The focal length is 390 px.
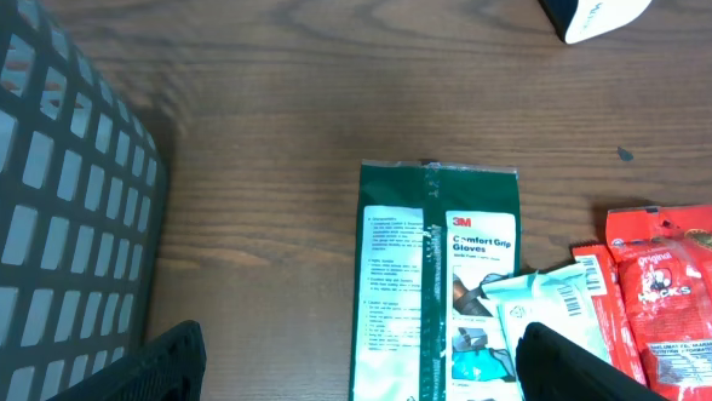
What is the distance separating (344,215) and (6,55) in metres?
0.24

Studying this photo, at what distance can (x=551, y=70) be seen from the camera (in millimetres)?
383

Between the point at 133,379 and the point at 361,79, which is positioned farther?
the point at 361,79

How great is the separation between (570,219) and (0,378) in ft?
1.27

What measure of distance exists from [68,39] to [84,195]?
8.6 centimetres

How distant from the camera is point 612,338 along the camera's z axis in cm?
29.9

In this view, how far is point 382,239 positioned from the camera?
331 millimetres

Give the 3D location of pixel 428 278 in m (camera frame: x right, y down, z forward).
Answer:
(0.059, 0.063, 0.319)

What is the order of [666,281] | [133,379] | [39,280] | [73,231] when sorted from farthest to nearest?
[666,281]
[73,231]
[39,280]
[133,379]

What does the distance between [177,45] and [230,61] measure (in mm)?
60

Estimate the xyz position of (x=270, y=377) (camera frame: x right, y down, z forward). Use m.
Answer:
(-0.068, 0.141, 0.312)

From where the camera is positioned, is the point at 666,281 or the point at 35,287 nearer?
the point at 35,287

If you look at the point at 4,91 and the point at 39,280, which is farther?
the point at 39,280

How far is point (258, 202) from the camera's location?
0.35m

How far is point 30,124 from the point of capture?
0.18 metres

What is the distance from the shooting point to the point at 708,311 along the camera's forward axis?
28.4cm

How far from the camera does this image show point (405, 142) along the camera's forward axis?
0.37 m

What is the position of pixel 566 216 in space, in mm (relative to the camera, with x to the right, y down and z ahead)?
(185, 14, 343)

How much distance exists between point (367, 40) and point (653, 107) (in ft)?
0.93

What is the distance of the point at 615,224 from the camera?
323mm

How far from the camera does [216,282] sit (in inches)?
13.15

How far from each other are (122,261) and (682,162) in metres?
0.47

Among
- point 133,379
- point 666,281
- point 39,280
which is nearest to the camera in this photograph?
point 133,379
